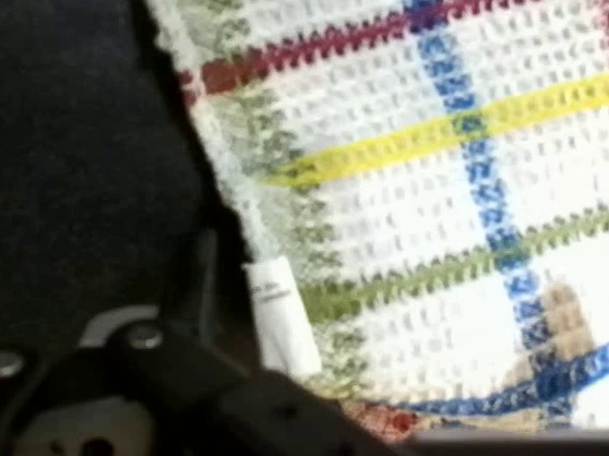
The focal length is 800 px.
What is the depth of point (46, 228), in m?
0.17
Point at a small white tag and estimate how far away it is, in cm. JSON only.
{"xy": [284, 316], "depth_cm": 16.1}
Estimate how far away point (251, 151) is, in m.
0.17
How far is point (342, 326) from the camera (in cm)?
16.4
